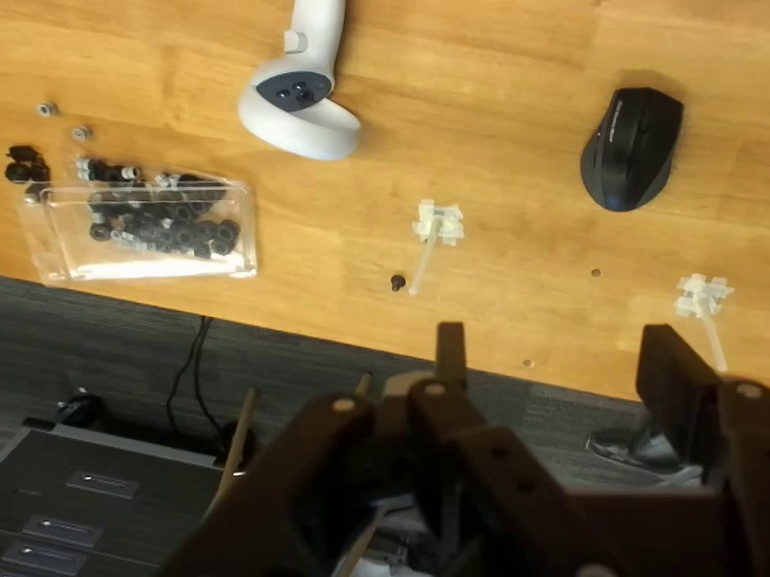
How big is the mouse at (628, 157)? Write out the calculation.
True size ~ 9.8 cm
Endpoints: (604, 207), (661, 92)
Size in the image = sqrt((661 - 604)**2 + (207 - 92)**2) = 128 px
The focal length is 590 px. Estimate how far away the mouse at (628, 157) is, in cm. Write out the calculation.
Distance = focal length * true size / size in the image = 590 * 9.8 / 128 = 45.2 cm
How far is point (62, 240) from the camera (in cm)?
62.5
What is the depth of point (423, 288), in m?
0.604
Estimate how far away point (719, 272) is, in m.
0.535
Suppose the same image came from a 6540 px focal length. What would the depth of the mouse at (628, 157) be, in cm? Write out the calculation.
Distance = focal length * true size / size in the image = 6540 * 9.8 / 128 = 500.7 cm
